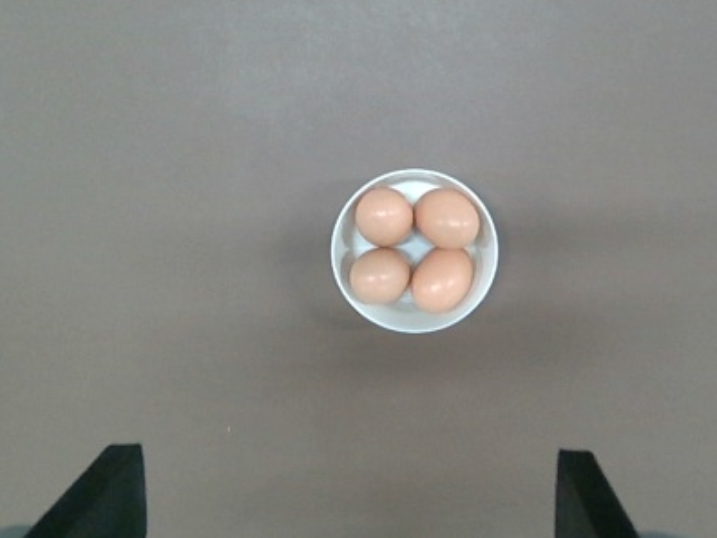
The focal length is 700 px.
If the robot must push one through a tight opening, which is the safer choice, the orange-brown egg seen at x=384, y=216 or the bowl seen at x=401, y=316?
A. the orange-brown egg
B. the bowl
A
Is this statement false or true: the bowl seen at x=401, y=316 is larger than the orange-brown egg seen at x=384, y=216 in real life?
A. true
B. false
A
